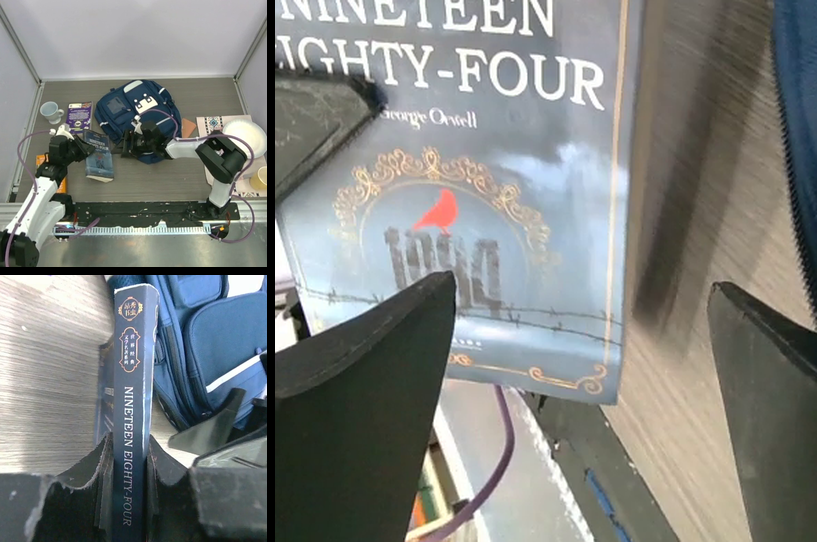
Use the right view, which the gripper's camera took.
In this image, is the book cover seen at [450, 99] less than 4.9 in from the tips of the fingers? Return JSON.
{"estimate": true}
